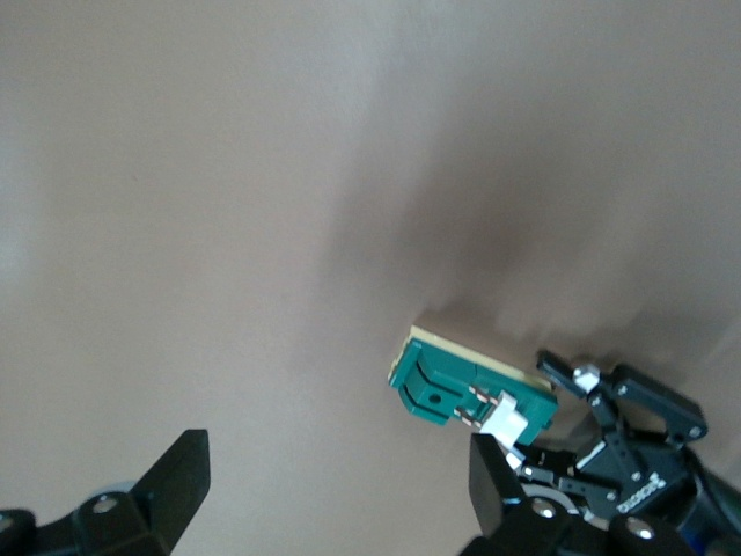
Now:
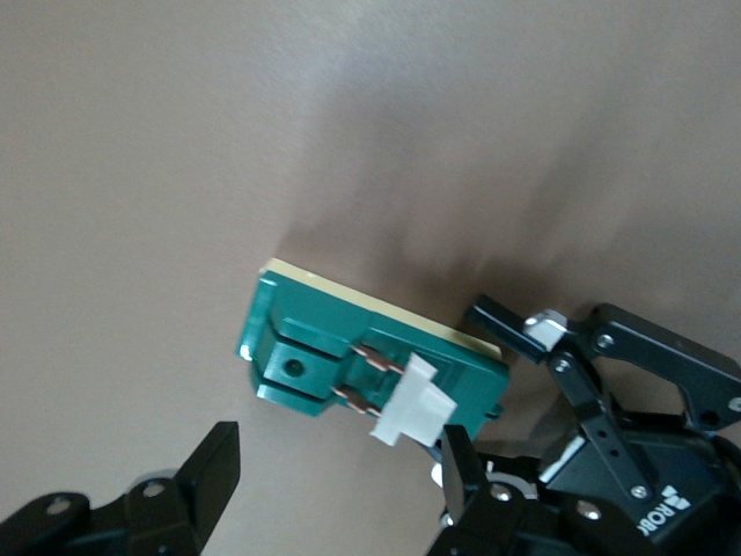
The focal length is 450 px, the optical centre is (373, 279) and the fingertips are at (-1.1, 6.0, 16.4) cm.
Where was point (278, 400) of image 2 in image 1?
[422, 416]
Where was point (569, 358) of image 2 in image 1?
[599, 398]
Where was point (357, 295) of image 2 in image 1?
[467, 352]
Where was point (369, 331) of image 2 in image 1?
[477, 377]
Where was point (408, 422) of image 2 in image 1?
[498, 432]
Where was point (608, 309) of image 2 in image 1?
[625, 370]
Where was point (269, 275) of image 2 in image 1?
[414, 340]
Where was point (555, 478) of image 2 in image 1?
[585, 466]
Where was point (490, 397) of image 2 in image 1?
[545, 416]
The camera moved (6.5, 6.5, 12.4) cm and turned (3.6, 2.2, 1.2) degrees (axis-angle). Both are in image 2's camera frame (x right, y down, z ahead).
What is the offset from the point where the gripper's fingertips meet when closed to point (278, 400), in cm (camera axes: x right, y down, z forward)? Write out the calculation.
Same point in image 1: (422, 416)
Lens distortion: small
Without the rotation = (422, 416) rotated by (-3.6, -2.2, -1.2) degrees = (409, 446)
Shift in x = 409 − 278 = 131 px
Pixels from centre = 409 − 373 = 36 px
Depth = (focal length × move right − pixels from centre × move ahead) ÷ shift = (450 × 6.5 − 36 × 12.4) ÷ 131 = (2925 − 446.4) ÷ 131 = 2478.6 ÷ 131 = 18.9 cm
Right of the camera = (x − centre x) × depth ÷ focal length = (278 − 373) × 18.9 ÷ 450 = -4.0 cm
Down from the camera = (y − centre y) × depth ÷ focal length = (400 − 279) × 18.9 ÷ 450 = 5.1 cm
From the fingertips = (right, down, depth) − fingertips = (-4.0, 5.1, 18.9) − (-1.1, 6.0, 16.4) = (-2.9, -0.9, 2.5) cm
Between the fingers? no
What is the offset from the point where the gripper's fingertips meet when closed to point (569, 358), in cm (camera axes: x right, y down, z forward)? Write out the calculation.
Same point in image 1: (599, 398)
Lens distortion: small
Without the rotation = (599, 398) rotated by (-3.6, -2.2, -1.2) degrees = (584, 422)
Shift in y = 422 − 358 = 64 px
Pixels from centre = 422 − 279 = 143 px
Depth = (focal length × move down − pixels from centre × move ahead) ÷ shift = (450 × 6.5 − 143 × 12.4) ÷ 64 = (2925 − 1773.2) ÷ 64 = 1151.8 ÷ 64 = 18.0 cm
Right of the camera = (x − centre x) × depth ÷ focal length = (569 − 373) × 18.0 ÷ 450 = 7.8 cm
Down from the camera = (y − centre y) × depth ÷ focal length = (358 − 279) × 18.0 ÷ 450 = 3.2 cm
From the fingertips = (right, down, depth) − fingertips = (7.8, 3.2, 18.0) − (-1.1, 6.0, 16.4) = (8.9, -2.8, 1.6) cm
Between the fingers? no
